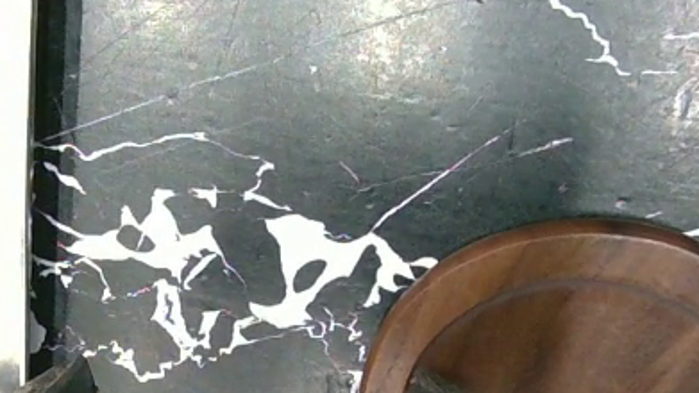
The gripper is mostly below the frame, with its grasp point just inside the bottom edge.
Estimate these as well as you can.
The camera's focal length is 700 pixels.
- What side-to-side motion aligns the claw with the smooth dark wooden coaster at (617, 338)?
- Right by 0.07 m
